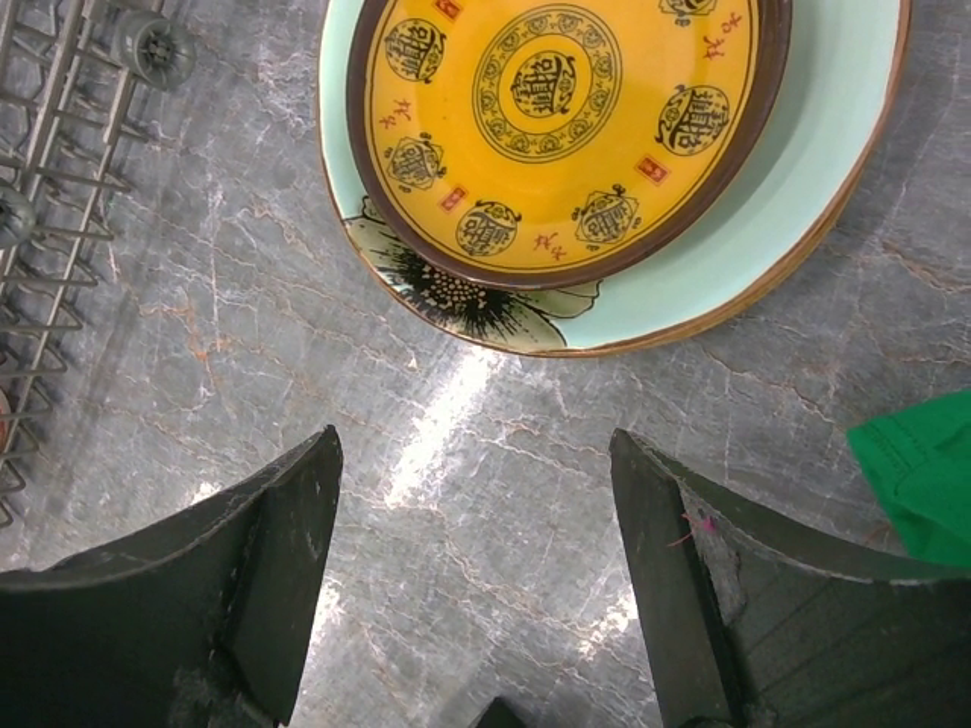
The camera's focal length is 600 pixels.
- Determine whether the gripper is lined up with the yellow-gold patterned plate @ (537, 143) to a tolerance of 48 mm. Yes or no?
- yes
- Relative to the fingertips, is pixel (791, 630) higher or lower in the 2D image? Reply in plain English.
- Pixel (791, 630) is lower in the 2D image.
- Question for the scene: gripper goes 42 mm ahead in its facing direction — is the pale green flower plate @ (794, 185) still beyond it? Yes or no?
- yes
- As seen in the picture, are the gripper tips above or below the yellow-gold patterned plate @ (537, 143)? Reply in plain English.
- The gripper tips appear below the yellow-gold patterned plate @ (537, 143) in the picture.
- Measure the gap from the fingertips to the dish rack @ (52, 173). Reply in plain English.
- From the fingertips, the distance to the dish rack comes to 279 mm.
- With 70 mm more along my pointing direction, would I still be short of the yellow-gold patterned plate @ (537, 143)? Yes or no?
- yes
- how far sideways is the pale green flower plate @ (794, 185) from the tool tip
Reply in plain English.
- The horizontal offset in the image from the tool tip to the pale green flower plate @ (794, 185) is 94 mm to the right.
